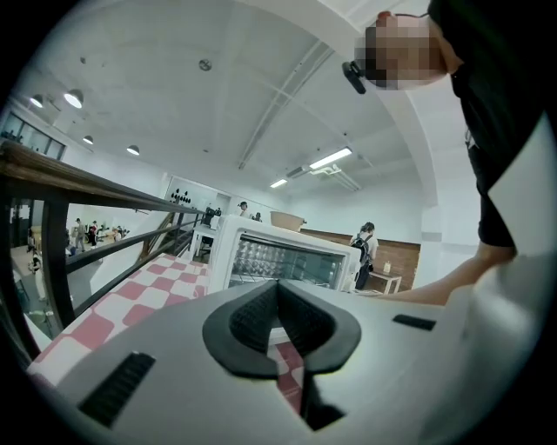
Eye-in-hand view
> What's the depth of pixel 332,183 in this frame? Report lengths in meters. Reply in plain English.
4.25 m, roughly.
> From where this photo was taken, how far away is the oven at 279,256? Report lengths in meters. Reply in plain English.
The depth is 0.54 m.
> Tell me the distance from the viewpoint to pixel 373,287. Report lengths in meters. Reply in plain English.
Its depth is about 2.42 m.
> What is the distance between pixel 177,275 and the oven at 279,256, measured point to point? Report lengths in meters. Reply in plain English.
My estimate is 0.42 m.
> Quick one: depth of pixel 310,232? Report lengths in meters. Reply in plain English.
Around 4.85 m.
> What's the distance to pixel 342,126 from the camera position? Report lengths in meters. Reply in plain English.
It's roughly 2.24 m from the lens.
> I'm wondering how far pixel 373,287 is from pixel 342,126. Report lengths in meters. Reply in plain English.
It comes to 3.64 m.
